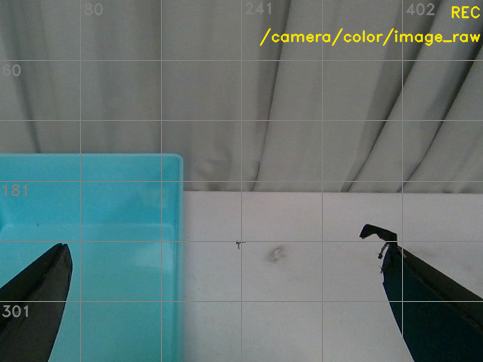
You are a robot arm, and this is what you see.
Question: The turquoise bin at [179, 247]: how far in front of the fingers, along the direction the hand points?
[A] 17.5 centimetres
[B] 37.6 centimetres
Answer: A

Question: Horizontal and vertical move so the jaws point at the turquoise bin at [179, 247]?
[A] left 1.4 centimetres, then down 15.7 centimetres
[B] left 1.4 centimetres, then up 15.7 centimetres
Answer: A

